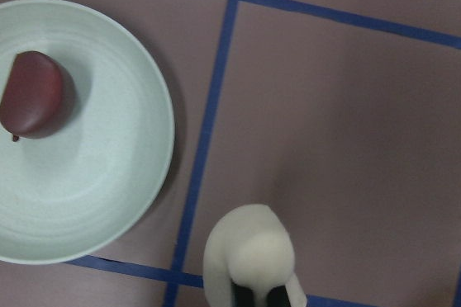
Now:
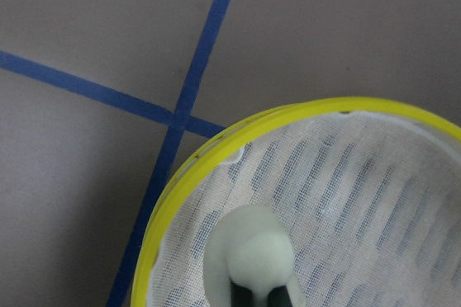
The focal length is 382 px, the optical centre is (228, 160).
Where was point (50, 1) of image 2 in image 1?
[358, 258]
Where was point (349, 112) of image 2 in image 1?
out of view
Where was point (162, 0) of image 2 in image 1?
[435, 244]
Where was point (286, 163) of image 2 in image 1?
out of view
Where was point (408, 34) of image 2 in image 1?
out of view
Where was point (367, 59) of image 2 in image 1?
out of view
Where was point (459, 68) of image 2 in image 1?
out of view
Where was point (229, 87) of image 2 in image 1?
out of view
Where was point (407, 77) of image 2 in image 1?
out of view
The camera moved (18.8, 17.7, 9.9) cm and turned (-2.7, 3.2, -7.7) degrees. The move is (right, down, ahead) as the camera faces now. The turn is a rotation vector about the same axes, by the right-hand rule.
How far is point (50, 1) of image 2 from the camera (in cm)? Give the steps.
In image 1: (358, 258)
Lens distortion: small
With the camera's turn undone = (358, 258) rotated by (2.7, -3.2, 7.7) degrees = (321, 252)
Disparity in x = 321 - 50 = 271 px
Pixels from centre = 321 - 228 = 93 px
Depth = (focal length · move right - pixels from centre · move ahead) / disparity = (382 · 18.8 - 93 · 9.9) / 271 = (7181.6 - 920.7) / 271 = 6260.9 / 271 = 23.1 cm
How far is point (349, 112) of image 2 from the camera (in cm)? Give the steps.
In image 1: out of view, so can't triangulate
Depth ≈ 20.7 cm
